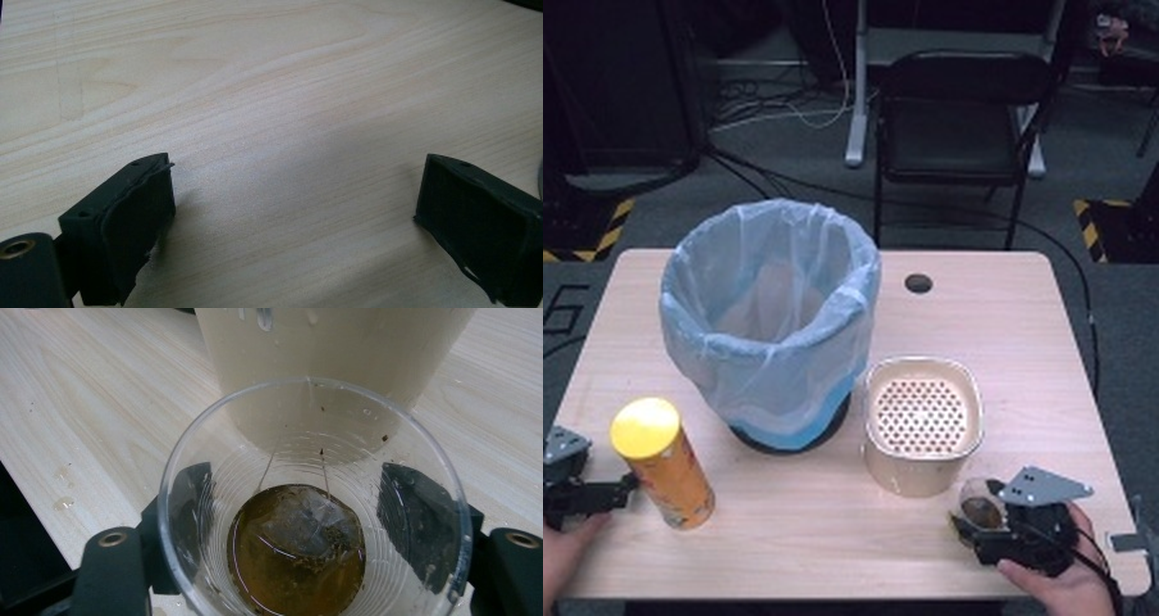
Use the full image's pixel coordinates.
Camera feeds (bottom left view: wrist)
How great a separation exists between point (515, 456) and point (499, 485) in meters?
0.03

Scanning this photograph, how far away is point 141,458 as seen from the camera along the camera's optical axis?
0.594 feet

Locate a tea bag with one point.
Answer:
[301, 531]

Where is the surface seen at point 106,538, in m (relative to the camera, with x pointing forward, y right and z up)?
(0.065, -0.039, -0.018)

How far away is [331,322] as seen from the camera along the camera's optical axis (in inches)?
3.54

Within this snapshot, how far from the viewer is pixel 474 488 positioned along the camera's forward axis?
0.17m

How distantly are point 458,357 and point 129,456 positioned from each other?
26.7cm

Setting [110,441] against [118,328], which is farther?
[118,328]

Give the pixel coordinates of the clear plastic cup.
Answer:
[314, 501]

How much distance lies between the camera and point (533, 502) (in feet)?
0.53

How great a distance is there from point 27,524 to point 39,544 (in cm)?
1.8

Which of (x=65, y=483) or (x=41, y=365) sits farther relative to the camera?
(x=41, y=365)

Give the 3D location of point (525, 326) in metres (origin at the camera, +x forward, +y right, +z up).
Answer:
(0.253, 0.232, 0.123)

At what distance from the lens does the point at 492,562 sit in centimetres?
6.1

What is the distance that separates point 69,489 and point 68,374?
0.11 metres

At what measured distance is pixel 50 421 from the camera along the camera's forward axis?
19.9cm

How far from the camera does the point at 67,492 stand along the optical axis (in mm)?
169

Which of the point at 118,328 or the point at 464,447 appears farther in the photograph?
the point at 118,328

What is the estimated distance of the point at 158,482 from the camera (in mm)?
172
